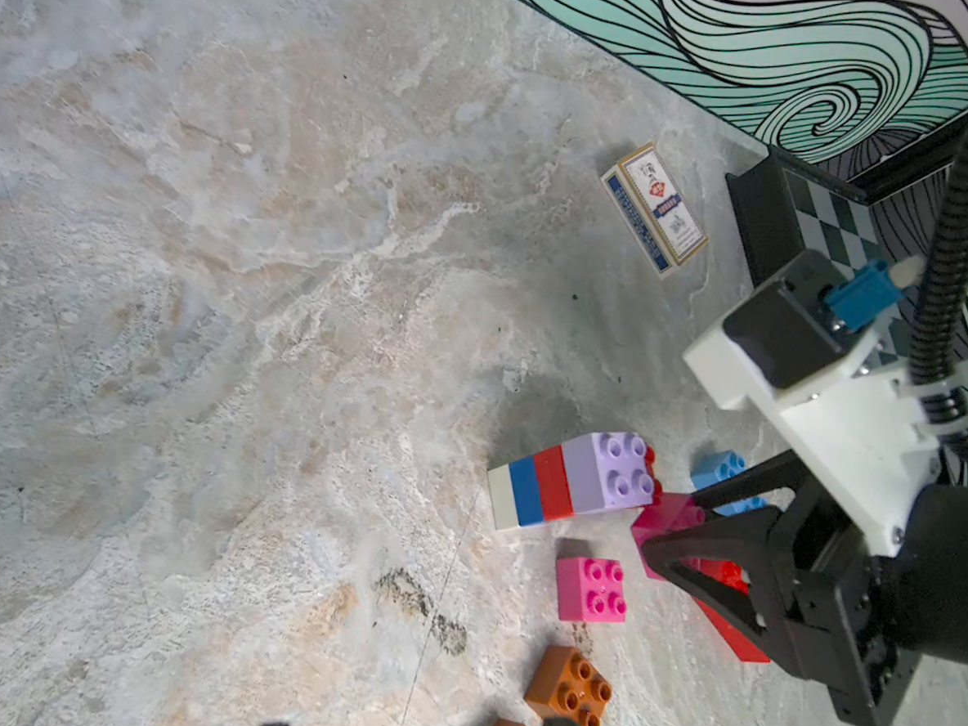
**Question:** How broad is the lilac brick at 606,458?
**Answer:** Side to side, the width of the lilac brick at 606,458 is about 0.036 metres.

